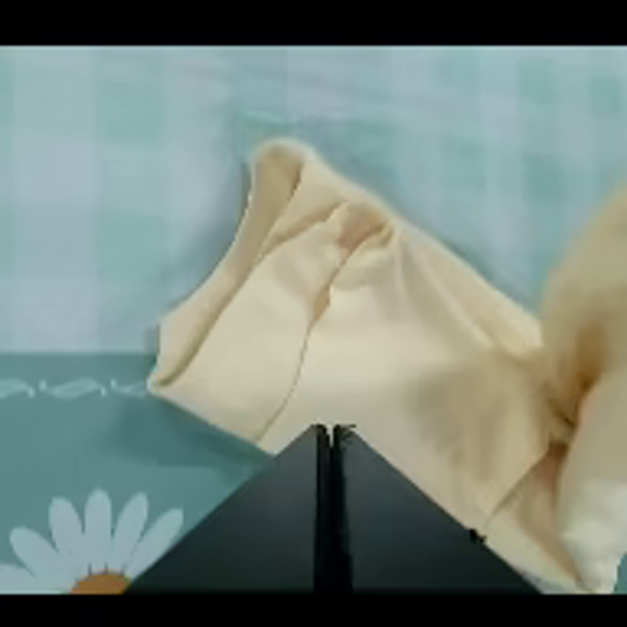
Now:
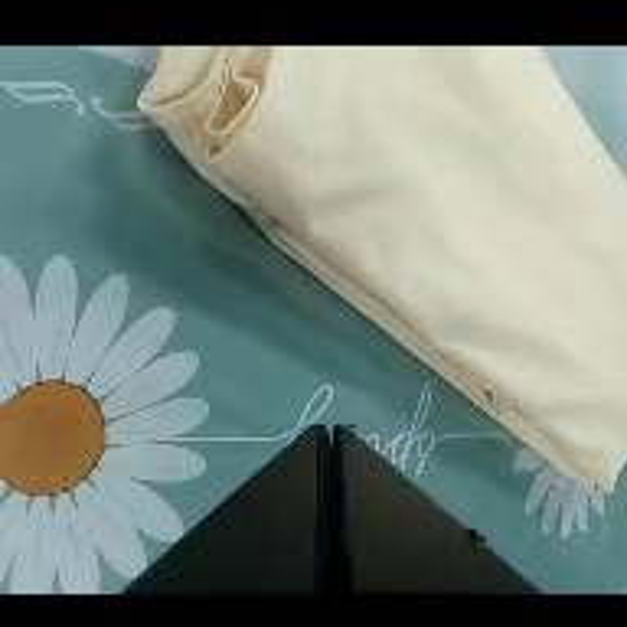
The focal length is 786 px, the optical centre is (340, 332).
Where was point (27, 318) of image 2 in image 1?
[80, 534]
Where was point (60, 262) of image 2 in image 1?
[99, 493]
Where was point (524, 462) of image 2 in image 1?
hidden
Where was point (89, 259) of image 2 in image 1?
[119, 487]
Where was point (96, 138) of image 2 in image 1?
[117, 405]
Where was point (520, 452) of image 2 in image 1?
hidden
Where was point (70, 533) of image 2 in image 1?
out of view
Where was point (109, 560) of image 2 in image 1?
out of view
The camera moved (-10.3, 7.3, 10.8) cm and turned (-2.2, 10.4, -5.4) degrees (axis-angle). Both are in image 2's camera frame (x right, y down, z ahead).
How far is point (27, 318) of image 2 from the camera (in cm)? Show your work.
In image 1: (80, 534)
Lens distortion: small
With the camera's turn undone = (80, 534) rotated by (2.2, -10.4, 5.4) degrees = (-105, 483)
Parallax in y = 483 - 318 = 165 px
Pixels from centre = 483 - 332 = 151 px
Depth = (focal length × move down - pixels from centre × move ahead) / parallax = (786 × 7.3 - 151 × 10.8) / 165 = (5737.8 - 1630.8) / 165 = 4107 / 165 = 24.9 cm
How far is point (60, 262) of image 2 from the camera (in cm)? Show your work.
In image 1: (99, 493)
Lens distortion: small
With the camera's turn undone = (99, 493) rotated by (2.2, -10.4, 5.4) degrees = (-80, 441)
Parallax in y = 441 - 262 = 179 px
Pixels from centre = 441 - 332 = 109 px
Depth = (focal length × move down - pixels from centre × move ahead) / parallax = (786 × 7.3 - 109 × 10.8) / 179 = (5737.8 - 1177.2) / 179 = 4560.6 / 179 = 25.5 cm
